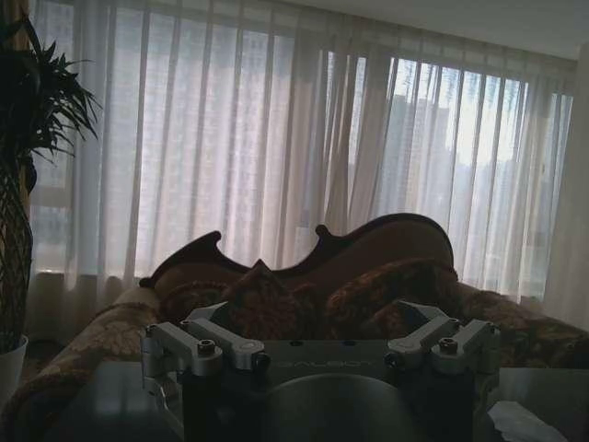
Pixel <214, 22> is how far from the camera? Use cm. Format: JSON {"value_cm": 233.1}
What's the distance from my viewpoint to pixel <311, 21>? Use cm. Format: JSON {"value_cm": 245.3}
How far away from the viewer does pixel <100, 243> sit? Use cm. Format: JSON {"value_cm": 231.1}
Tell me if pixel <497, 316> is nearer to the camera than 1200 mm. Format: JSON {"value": false}
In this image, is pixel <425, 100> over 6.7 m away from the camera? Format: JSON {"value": false}
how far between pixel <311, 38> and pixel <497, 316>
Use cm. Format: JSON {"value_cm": 204.5}
